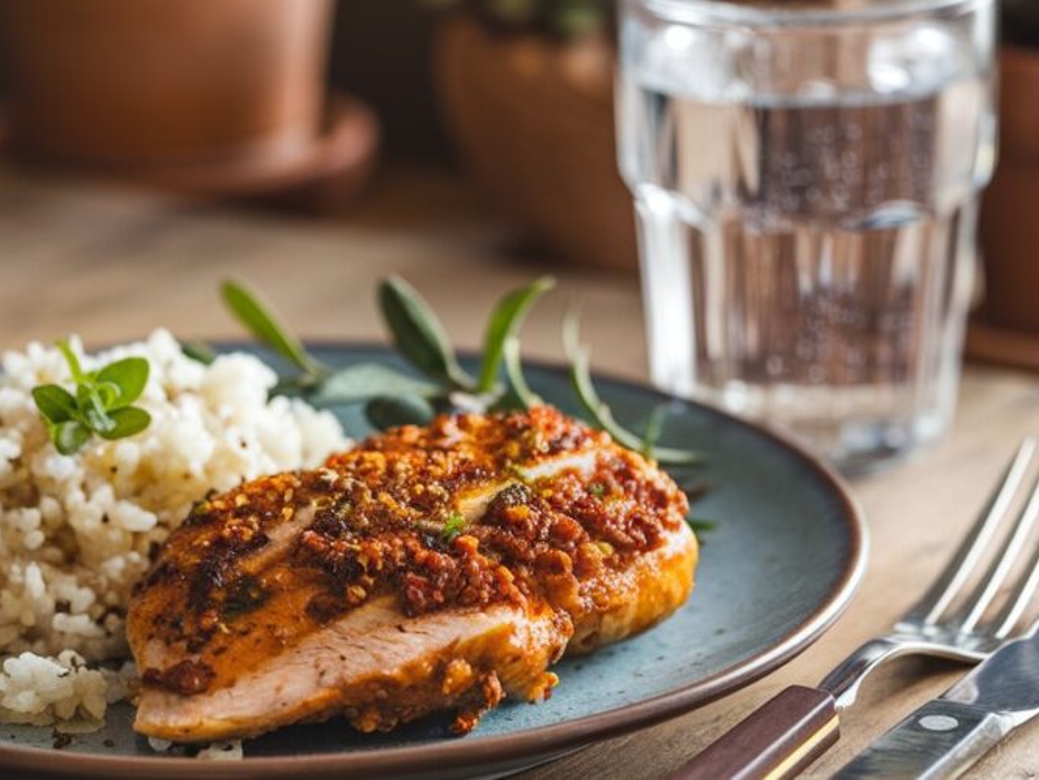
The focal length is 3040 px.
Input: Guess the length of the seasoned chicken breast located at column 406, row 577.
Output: 118 millimetres
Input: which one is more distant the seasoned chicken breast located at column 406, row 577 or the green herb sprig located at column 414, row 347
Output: the green herb sprig
